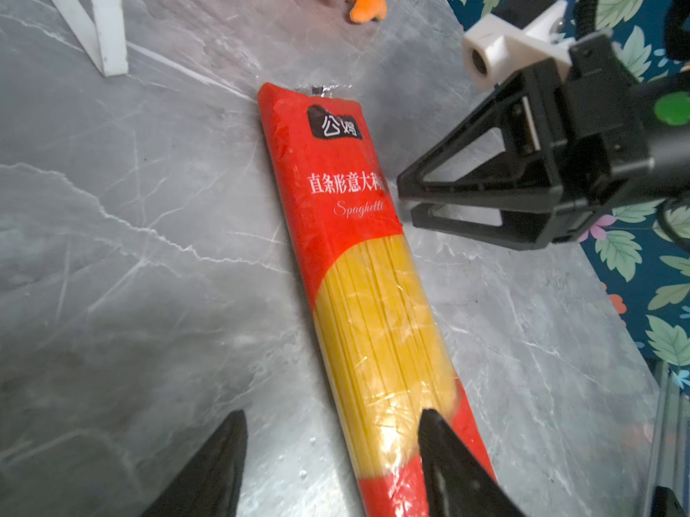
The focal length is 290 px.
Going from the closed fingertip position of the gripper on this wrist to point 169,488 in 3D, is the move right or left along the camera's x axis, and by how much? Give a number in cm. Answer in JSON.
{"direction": "left", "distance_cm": 3.5}

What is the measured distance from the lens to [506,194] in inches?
5.73

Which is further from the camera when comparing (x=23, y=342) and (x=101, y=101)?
(x=101, y=101)

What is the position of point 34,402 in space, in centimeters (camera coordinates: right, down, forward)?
(-11.4, 5.0, 10.1)

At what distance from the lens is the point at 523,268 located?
322 millimetres

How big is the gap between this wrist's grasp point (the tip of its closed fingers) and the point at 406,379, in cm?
6.9

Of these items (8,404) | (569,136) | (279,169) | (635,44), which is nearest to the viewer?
(8,404)

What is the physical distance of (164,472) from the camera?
114 mm

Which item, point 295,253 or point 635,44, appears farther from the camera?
point 635,44

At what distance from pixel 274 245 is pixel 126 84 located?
115 mm

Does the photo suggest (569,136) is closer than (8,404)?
No

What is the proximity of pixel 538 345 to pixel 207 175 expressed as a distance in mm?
323

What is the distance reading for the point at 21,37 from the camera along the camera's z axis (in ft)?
0.45

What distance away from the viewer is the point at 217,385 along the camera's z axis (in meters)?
0.13

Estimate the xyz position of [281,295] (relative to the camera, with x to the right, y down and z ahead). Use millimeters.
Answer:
(-37, 20, 165)

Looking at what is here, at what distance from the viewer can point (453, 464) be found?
6.9 centimetres

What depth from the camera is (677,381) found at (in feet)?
1.49

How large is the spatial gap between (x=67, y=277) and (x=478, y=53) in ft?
0.85

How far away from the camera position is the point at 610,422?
1.034ft

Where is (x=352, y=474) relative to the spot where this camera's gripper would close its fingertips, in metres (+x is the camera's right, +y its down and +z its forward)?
(0.007, 0.057, 0.061)

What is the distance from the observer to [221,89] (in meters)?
0.19

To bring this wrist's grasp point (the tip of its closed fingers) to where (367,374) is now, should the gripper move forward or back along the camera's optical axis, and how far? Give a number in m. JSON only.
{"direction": "forward", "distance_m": 0.052}

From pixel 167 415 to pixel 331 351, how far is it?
0.08 m

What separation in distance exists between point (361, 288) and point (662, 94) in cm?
16.5

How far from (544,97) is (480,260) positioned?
0.534ft

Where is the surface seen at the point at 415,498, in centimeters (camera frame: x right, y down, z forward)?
(3.4, 10.8, 13.8)

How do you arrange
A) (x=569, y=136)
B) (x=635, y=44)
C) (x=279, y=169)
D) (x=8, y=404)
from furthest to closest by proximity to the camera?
(x=635, y=44)
(x=279, y=169)
(x=569, y=136)
(x=8, y=404)
